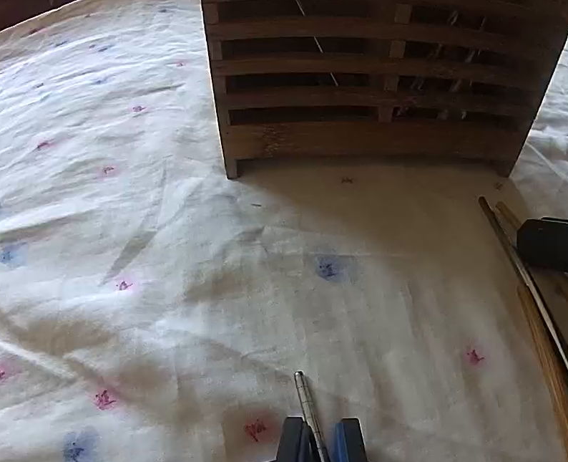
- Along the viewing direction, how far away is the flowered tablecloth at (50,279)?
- 0.159 m
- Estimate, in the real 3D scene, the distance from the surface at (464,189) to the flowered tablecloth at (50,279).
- 0.183 m
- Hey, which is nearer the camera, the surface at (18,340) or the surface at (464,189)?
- The surface at (18,340)
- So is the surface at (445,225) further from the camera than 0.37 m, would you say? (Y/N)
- N
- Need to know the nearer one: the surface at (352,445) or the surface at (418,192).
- The surface at (352,445)
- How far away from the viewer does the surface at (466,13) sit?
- 0.145 m
